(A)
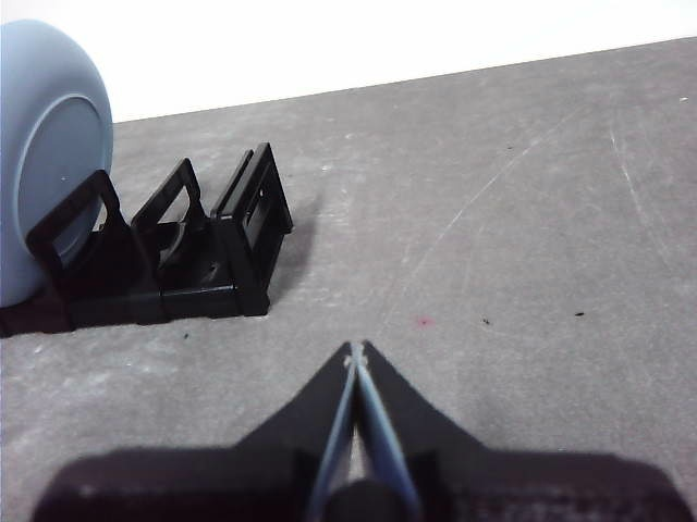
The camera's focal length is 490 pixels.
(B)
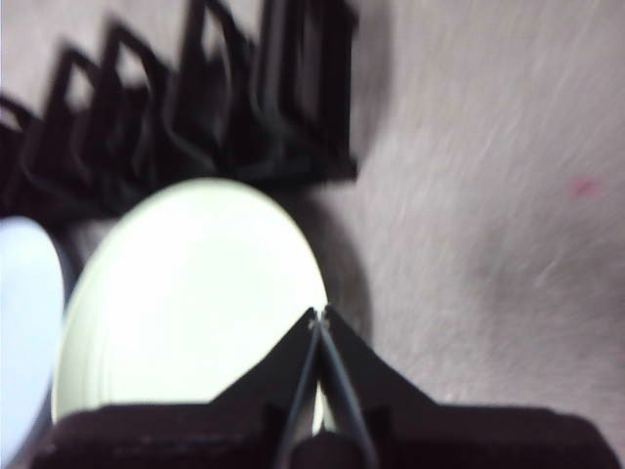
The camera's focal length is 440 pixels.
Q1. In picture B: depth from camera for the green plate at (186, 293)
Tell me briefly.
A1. Looks like 11.1 in.

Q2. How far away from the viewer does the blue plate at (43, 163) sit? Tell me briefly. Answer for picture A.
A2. 12.5 in, roughly.

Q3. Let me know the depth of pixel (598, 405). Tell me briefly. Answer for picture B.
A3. Close to 6.7 in.

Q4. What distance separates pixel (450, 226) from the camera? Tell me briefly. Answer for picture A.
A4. Roughly 15.2 in from the viewpoint.

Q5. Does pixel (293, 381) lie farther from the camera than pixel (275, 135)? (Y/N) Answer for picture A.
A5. N

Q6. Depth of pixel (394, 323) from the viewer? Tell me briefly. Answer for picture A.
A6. Maybe 12.1 in.

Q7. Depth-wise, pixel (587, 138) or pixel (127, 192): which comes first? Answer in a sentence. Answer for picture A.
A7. Pixel (587, 138) is the nearer one.

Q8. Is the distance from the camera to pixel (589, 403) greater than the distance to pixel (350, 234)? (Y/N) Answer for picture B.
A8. N

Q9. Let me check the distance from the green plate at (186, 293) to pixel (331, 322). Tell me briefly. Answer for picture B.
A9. About 7.4 in, straight-line.

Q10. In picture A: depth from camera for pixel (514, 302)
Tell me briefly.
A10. Somewhere near 12.0 in.

